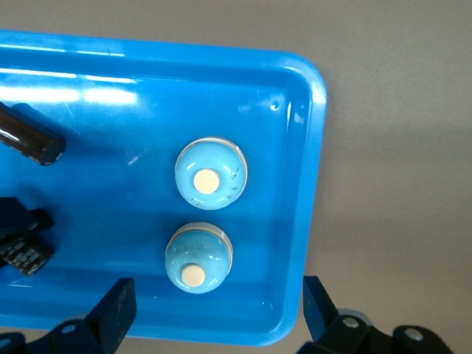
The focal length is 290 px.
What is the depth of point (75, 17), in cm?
24.1
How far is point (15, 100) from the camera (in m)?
0.255
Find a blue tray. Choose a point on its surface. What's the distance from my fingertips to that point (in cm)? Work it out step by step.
Where the fingertips would meet: at (218, 282), depth: about 16.4 cm
Blue tray: at (128, 102), depth: about 25.3 cm
Ahead = object depth - fingertip depth = 25.3 - 16.4 = 8.9 cm
Right of the fingertips: about -8.6 cm
Down from the fingertips: about -12.7 cm
Total distance = sqrt(ahead^2 + right^2 + down^2) = sqrt(8.9^2 + (-8.6)^2 + (-12.7)^2) = 17.7 cm
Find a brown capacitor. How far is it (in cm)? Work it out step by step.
Pixel: (37, 141)
Edge pixels: (18, 150), (34, 122)
Size in pixels = sqrt((34 - 18)^2 + (150 - 122)^2) = 32 px
Real size: about 2.8 cm
Distance from the camera = focal length * real size / size in pixels = 290 * 2.8 / 32 = 25.4 cm
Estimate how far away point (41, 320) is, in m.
0.276
